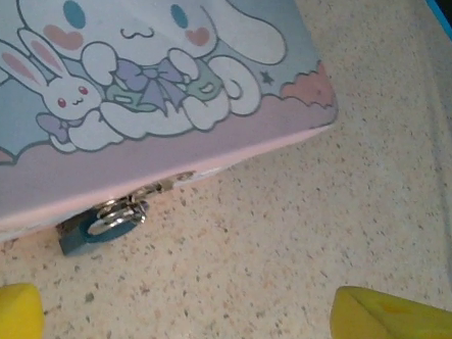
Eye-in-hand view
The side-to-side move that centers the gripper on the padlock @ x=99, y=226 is 3 cm left.
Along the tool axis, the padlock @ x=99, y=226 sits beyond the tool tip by 4 cm.
